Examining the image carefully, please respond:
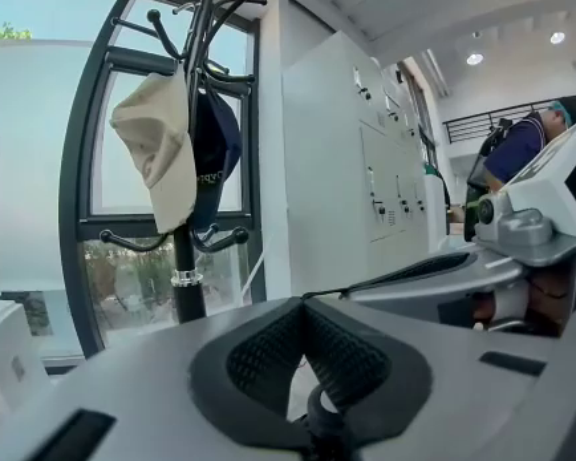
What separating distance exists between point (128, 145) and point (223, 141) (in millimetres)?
178

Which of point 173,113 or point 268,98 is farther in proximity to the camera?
point 268,98

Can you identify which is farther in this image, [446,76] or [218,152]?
[446,76]

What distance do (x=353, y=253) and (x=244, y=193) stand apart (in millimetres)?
709

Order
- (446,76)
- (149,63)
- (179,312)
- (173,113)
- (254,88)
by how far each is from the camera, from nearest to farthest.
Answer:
1. (173,113)
2. (179,312)
3. (149,63)
4. (254,88)
5. (446,76)

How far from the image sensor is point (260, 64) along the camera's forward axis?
1.037 meters

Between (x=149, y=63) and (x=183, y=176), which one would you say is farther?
(x=149, y=63)

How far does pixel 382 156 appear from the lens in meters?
0.730

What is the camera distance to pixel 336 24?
45.20 inches

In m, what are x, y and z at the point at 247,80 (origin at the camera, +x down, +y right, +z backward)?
(-0.309, -0.089, -0.343)

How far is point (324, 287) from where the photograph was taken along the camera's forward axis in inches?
32.10

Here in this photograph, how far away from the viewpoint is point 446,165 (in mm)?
4721

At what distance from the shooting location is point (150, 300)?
0.892 meters

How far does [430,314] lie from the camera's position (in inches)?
3.39

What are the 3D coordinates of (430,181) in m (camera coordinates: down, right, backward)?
(-0.318, 0.992, -1.169)

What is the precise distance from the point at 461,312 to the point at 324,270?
73.8 cm

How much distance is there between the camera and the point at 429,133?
14.461 feet

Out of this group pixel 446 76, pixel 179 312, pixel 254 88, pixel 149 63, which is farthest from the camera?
pixel 446 76

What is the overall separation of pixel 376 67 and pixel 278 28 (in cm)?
68.2

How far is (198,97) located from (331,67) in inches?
25.22

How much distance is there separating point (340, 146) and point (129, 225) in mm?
950

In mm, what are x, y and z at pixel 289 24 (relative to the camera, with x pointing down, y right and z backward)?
(-1344, -7, -910)

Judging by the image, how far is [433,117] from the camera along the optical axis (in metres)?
4.547
